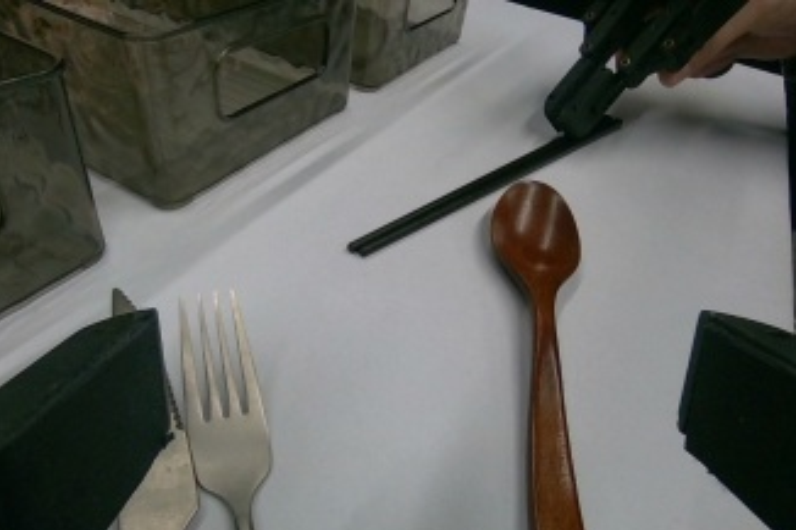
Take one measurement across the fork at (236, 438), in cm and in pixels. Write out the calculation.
True size ≈ 2.3 cm
Edges: (190, 448), (267, 433)
Apparent size = √((267 - 190)² + (448 - 433)²) = 78 px
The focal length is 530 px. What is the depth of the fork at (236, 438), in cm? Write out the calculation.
Distance = focal length · true size / apparent size = 530 · 2.3 / 78 = 15.6 cm
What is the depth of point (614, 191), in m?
0.304
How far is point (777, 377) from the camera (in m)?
0.067
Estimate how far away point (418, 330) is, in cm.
20.9
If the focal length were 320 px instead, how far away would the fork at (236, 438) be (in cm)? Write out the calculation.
Distance = focal length · true size / apparent size = 320 · 2.3 / 78 = 9.4 cm
